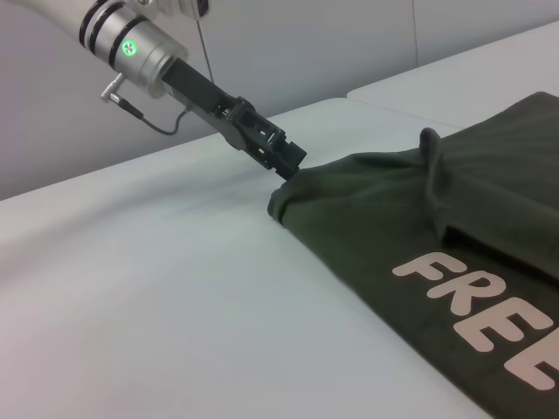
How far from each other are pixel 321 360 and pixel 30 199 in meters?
0.547

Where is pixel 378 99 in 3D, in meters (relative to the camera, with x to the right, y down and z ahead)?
(0.149, -0.176, 0.841)

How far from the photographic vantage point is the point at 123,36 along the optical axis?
0.509 metres

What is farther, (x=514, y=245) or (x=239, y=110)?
(x=239, y=110)

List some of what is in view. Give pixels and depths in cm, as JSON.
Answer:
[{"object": "shirt", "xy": [454, 201], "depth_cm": 48.1}, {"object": "grey wall", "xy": [306, 52], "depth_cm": 90.1}]

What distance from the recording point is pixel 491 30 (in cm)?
102.4

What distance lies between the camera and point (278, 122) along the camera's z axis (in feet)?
2.729

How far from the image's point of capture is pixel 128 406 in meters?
0.333

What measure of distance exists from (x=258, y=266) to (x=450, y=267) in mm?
158

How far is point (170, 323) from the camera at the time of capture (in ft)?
1.325

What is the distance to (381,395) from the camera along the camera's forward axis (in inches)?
11.68

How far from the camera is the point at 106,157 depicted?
0.827m

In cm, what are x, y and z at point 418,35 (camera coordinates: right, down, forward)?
(24.4, -32.0, 97.0)

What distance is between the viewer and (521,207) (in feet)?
1.454

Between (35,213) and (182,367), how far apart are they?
1.349 ft

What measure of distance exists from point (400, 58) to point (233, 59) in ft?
1.043

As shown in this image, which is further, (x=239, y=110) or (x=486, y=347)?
(x=239, y=110)

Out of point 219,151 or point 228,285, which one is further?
point 219,151
